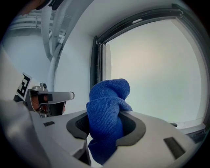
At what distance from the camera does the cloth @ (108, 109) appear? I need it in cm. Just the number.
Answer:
6.2
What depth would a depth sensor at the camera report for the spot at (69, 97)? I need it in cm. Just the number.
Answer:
13.0
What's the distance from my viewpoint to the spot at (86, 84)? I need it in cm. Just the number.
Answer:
39.2
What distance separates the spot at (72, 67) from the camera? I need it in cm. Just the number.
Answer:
31.8
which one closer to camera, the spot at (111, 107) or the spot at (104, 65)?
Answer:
spot at (111, 107)
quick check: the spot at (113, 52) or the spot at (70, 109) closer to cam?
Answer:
spot at (70, 109)
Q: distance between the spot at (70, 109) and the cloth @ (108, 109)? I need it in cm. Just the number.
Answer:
36.3
